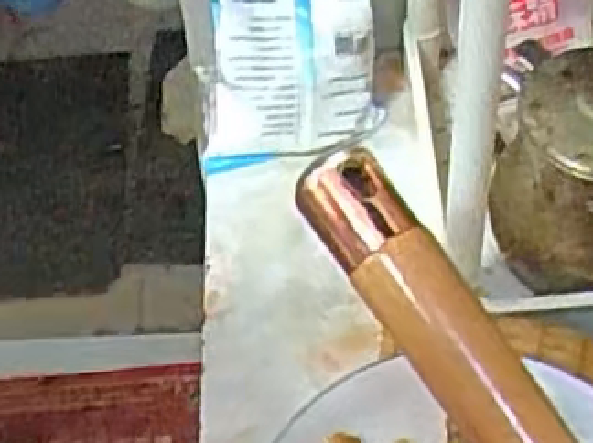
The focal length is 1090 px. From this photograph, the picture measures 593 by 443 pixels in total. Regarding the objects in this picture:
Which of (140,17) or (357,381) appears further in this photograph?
(140,17)

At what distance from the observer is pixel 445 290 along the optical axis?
368 mm

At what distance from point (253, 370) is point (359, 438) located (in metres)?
0.077

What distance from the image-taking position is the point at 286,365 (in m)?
0.554

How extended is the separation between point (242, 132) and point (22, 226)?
1239 millimetres

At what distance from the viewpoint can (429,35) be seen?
64.9 cm

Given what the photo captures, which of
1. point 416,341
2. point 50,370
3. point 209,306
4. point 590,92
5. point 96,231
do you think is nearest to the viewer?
point 416,341

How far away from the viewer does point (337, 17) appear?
0.613 meters

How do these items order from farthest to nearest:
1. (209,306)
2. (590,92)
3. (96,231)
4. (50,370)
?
(96,231) → (50,370) → (209,306) → (590,92)

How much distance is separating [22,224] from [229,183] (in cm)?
123.6

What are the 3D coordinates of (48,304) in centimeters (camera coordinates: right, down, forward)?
(-33.8, 11.3, 148.7)

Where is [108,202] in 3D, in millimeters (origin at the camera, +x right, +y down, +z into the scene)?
(-309, -32, 1789)

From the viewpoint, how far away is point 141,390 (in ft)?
4.538

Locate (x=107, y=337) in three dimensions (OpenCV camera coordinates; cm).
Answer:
(-25.2, 15.4, 145.2)

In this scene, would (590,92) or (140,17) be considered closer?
(590,92)

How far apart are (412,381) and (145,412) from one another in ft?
2.946

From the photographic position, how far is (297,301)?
0.575 metres

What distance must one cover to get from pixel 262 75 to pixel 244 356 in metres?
0.164

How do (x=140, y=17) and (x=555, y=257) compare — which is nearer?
(x=555, y=257)

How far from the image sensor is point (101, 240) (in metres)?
1.786

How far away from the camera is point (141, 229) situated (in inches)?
69.75

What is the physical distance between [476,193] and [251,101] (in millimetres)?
181

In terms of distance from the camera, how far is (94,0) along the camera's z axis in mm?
1885
